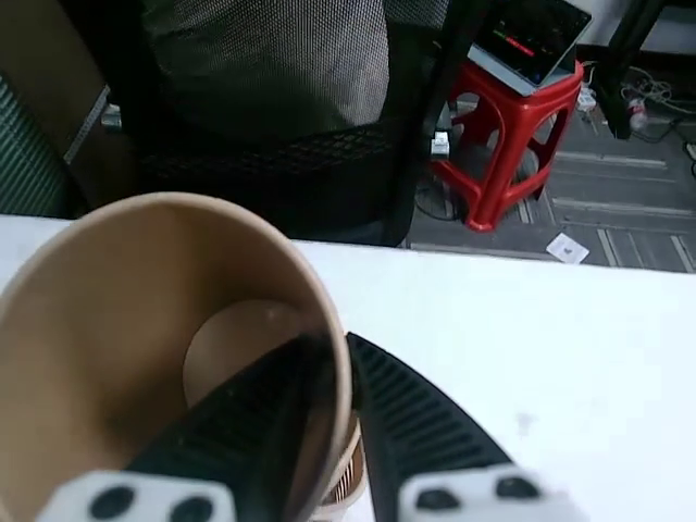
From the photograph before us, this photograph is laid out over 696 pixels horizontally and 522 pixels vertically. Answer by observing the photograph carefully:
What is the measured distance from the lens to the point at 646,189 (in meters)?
1.604

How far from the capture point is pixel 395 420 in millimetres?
99

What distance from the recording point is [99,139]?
3.502ft

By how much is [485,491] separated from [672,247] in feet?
5.484

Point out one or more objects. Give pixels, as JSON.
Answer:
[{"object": "red stool", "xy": [523, 131]}, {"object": "brown paper cup", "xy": [109, 314]}, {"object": "dark chair", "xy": [272, 98]}]

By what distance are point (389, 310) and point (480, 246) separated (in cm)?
105.1

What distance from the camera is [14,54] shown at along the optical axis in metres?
0.860

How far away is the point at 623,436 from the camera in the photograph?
36.8cm

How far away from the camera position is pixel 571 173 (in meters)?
1.620

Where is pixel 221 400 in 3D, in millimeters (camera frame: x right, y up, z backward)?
(-28, -29, -101)

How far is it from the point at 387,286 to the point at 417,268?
34 mm

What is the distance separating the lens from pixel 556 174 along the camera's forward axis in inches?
63.37

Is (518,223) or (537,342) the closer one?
(537,342)

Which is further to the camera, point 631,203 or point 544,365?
point 631,203

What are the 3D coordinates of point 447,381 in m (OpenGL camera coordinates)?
(0.070, -0.094, -0.384)

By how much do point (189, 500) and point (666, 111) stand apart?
220.9cm

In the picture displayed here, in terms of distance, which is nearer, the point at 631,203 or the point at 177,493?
the point at 177,493

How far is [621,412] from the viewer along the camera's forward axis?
379 mm
